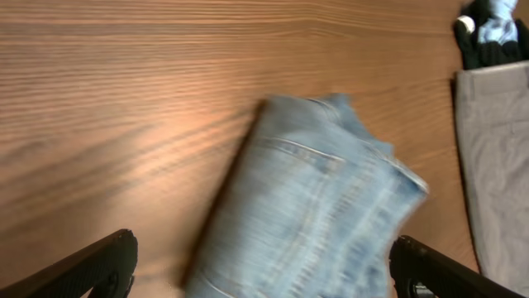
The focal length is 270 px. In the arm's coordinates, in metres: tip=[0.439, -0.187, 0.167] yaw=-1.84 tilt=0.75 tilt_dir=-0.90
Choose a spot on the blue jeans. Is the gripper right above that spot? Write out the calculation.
Blue jeans: at (320, 199)
Spot straight below the gripper: (172, 206)
Error right in the picture ≈ 0.114 m
Error up in the picture ≈ 0.008 m
Picture right, in the arm's axes = (cos(yaw), sin(yaw)) = (cos(-1.84), sin(-1.84)) = (-0.266, -0.964)
Picture up, in the arm's axes = (-sin(yaw), cos(yaw)) = (0.964, -0.266)
Move = error right × picture right + error up × picture up = 0.114 × (-0.266, -0.964) + 0.008 × (0.964, -0.266) = (-0.023, -0.112) m
Target = tip + move = (0.439, -0.187) + (-0.023, -0.112) = (0.416, -0.299) m
Distance to move = √((-0.023)² + (-0.112)²) = 0.114 m
Lined up (within 0.02 m)? 0.114 ≥ 0.02, so no
